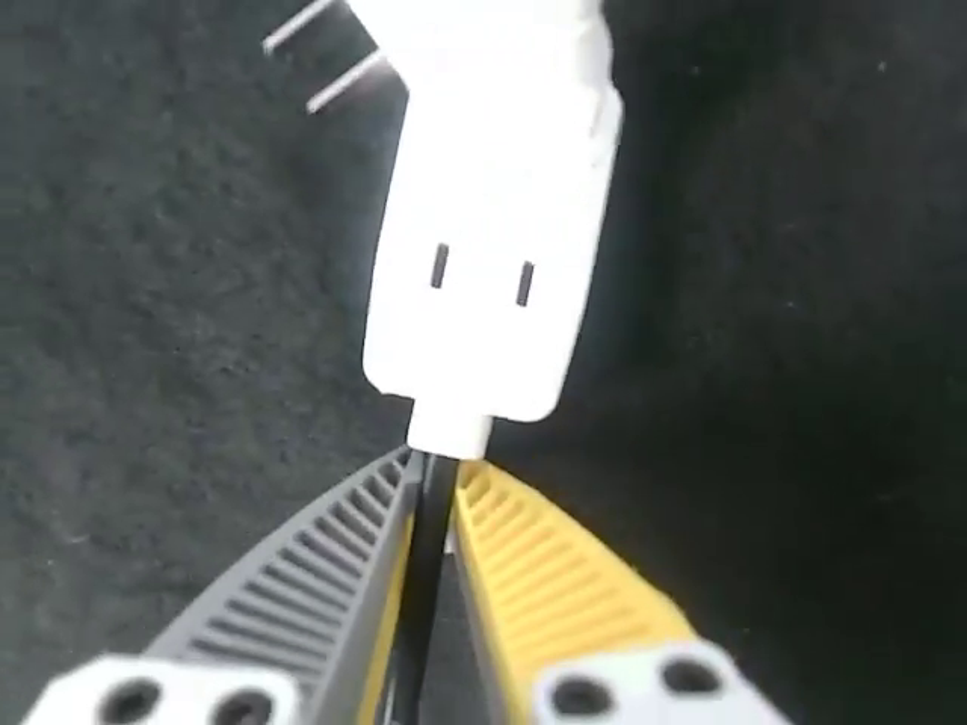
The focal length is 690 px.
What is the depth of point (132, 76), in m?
0.131
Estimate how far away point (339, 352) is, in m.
0.135
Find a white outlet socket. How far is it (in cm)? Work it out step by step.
Location: (484, 257)
Edge pixels: (381, 229), (602, 220)
Size in pixels = √((602 - 381)² + (229 - 220)²) = 221 px
Real size ≈ 3.2 cm
Distance = focal length × real size / size in pixels = 690 × 3.2 / 221 = 10.0 cm
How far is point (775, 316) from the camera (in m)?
0.125
